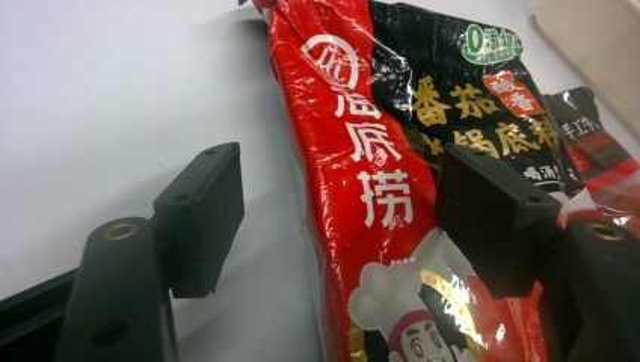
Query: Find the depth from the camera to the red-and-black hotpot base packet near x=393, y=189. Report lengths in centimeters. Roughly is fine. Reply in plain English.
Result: Looking through the camera, the red-and-black hotpot base packet near x=393, y=189 is about 10 cm away.
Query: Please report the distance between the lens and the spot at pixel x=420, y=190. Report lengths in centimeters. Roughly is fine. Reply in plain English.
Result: Measured from the camera, the spot at pixel x=420, y=190 is 10 cm away.
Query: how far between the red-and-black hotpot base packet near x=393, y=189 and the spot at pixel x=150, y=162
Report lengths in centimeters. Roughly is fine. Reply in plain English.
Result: Straight-line distance, the red-and-black hotpot base packet near x=393, y=189 to the spot at pixel x=150, y=162: 8 cm.
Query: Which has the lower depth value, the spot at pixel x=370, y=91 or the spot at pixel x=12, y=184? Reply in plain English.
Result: Looking at the spot at pixel x=370, y=91 and the spot at pixel x=12, y=184, what sits nearer the lens is the spot at pixel x=12, y=184.
